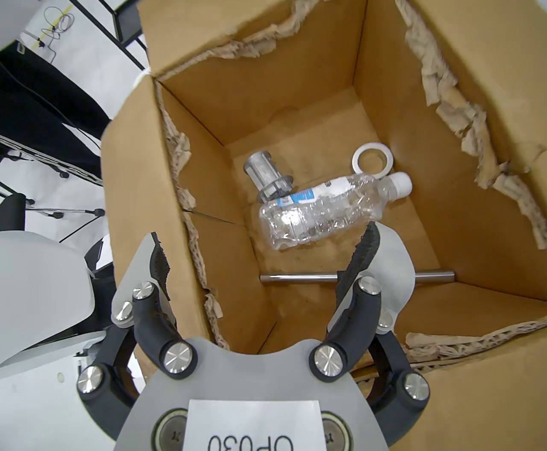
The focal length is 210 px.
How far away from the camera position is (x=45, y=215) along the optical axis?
1.473 meters

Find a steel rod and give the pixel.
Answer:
(298, 277)

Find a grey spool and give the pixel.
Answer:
[268,175]

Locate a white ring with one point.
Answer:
(372, 159)
